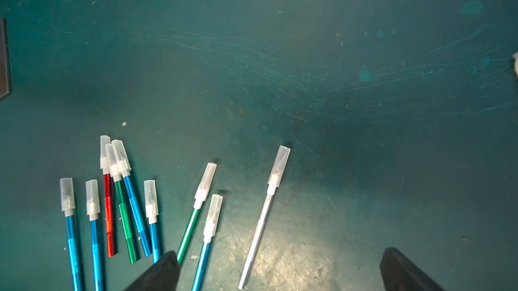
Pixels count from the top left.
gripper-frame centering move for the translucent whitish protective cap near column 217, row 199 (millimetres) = 66 left and 62 down
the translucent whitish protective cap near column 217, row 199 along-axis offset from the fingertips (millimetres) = 119
